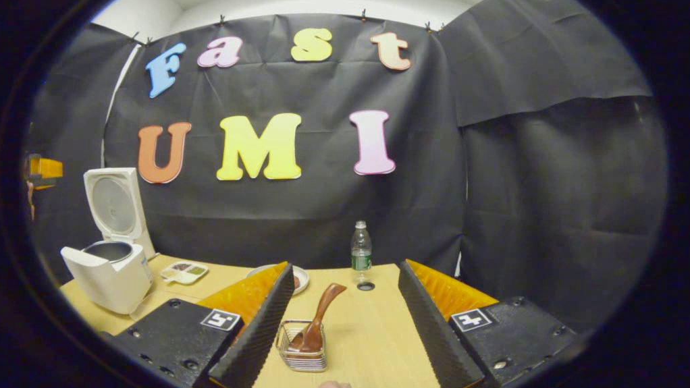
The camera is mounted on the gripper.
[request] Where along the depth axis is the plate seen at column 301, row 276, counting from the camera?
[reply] approximately 651mm
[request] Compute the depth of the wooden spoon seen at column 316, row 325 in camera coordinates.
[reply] approximately 302mm
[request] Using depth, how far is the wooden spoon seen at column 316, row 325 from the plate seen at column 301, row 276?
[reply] approximately 365mm
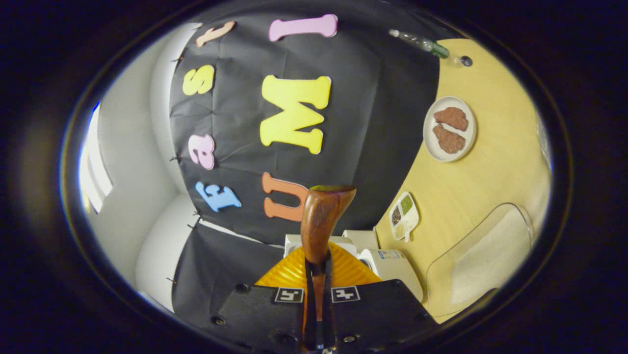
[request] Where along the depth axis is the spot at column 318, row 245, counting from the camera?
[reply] approximately 100mm
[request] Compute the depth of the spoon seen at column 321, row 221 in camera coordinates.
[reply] approximately 96mm
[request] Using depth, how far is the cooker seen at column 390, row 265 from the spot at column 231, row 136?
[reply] approximately 902mm
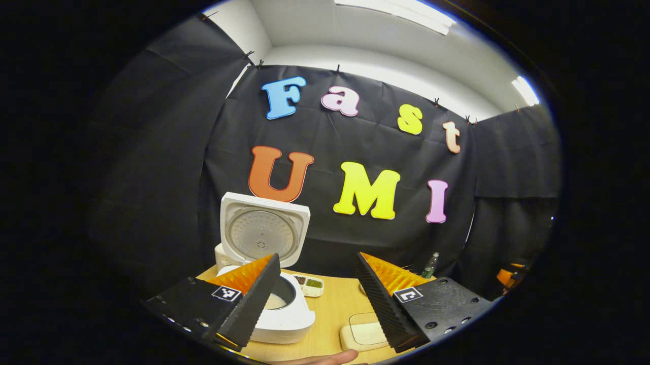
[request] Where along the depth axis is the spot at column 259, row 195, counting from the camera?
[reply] approximately 797mm
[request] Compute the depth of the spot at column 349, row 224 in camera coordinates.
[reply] approximately 844mm
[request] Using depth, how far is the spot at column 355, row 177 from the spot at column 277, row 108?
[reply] approximately 649mm
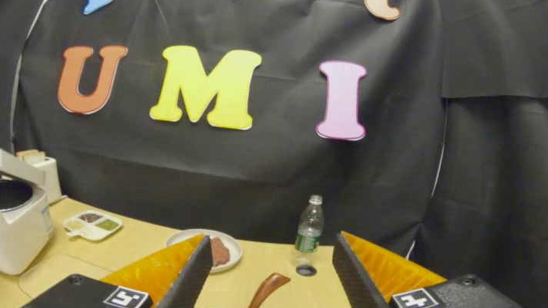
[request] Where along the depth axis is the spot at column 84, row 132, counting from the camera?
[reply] approximately 747mm
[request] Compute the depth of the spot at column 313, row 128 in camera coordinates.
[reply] approximately 860mm
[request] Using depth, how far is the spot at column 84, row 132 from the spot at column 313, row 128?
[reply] approximately 885mm
